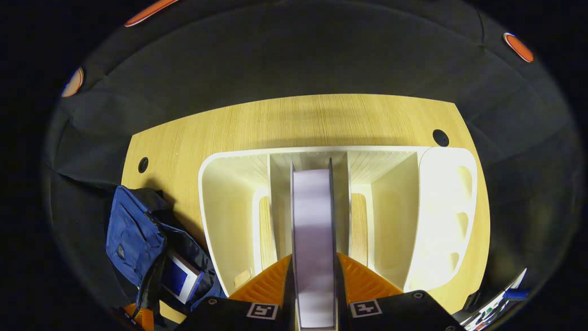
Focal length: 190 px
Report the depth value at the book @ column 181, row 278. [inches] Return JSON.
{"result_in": 10.5}

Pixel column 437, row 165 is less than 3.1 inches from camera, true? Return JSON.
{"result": false}

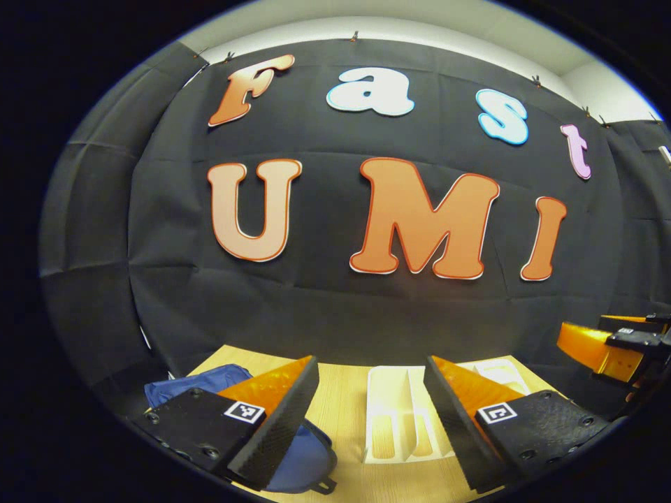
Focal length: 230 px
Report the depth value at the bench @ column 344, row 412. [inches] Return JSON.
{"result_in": 17.4}

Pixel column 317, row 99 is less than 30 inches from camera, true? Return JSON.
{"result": true}

